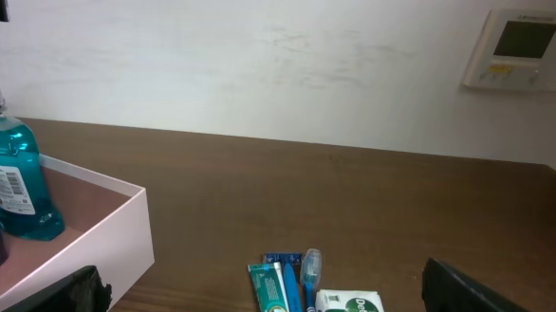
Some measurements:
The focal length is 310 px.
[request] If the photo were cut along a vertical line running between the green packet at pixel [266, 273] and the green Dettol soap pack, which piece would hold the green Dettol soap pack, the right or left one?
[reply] right
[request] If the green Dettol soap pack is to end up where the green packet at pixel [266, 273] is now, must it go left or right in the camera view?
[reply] left
